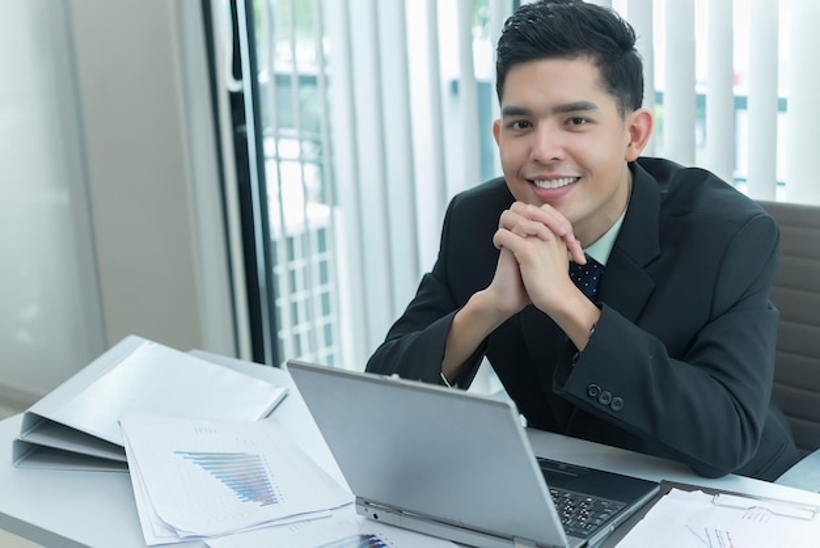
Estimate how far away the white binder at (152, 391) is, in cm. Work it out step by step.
Edges: (19, 439), (286, 391)
Actual size ≈ 29.6 cm
Size in the image = sqrt((286 - 19)^2 + (439 - 391)^2) = 271 px
Focal length ≈ 1800 px
Distance = focal length * actual size / size in the image = 1800 * 29.6 / 271 = 196.6 cm
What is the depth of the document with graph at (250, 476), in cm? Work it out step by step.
Edges: (131, 480), (350, 495)
Actual size ≈ 21.9 cm
Size in the image = sqrt((350 - 131)^2 + (495 - 480)^2) = 220 px
Distance = focal length * actual size / size in the image = 1800 * 21.9 / 220 = 179.2 cm
